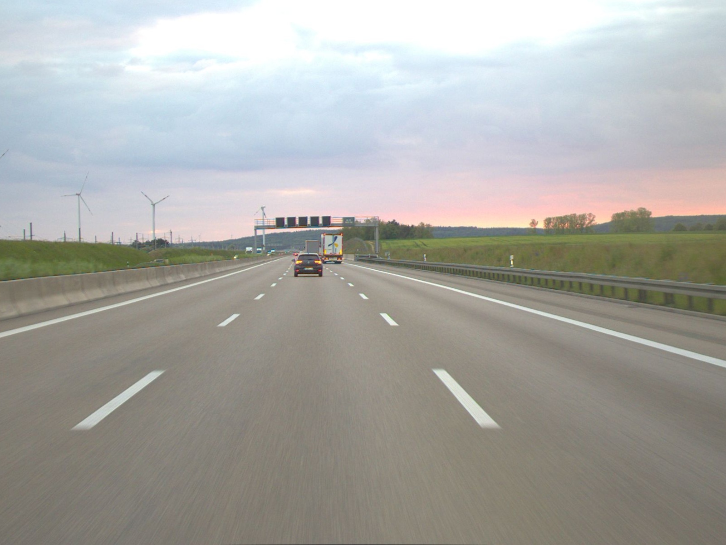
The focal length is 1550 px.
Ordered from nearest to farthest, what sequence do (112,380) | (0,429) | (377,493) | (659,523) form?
(659,523)
(377,493)
(0,429)
(112,380)

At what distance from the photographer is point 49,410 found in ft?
47.6

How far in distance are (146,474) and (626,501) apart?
3255 millimetres

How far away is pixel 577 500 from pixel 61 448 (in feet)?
13.9

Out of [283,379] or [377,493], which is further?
[283,379]

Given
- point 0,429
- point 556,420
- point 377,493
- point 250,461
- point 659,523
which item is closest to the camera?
point 659,523

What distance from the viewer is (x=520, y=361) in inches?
835

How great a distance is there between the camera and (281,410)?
14691 millimetres

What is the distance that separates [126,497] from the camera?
377 inches

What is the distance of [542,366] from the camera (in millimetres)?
20271

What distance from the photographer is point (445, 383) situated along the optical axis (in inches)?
703

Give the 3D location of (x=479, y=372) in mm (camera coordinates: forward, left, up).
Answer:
(19260, -1443, -1226)

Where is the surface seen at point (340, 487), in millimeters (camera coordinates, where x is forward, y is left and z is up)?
(9965, 142, -1366)

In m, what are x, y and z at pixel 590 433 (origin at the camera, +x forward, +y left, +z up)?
(13.05, -1.90, -1.34)

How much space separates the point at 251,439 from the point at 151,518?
3692 mm

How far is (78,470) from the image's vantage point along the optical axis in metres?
10.7

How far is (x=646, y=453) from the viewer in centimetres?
1192

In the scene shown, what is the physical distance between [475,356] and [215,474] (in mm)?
11934

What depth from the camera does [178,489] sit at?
9903mm

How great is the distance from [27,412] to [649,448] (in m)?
5.75

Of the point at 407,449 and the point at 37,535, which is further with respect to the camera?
the point at 407,449

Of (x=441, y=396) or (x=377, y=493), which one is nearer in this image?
(x=377, y=493)

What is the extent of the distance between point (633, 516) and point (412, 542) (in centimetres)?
155
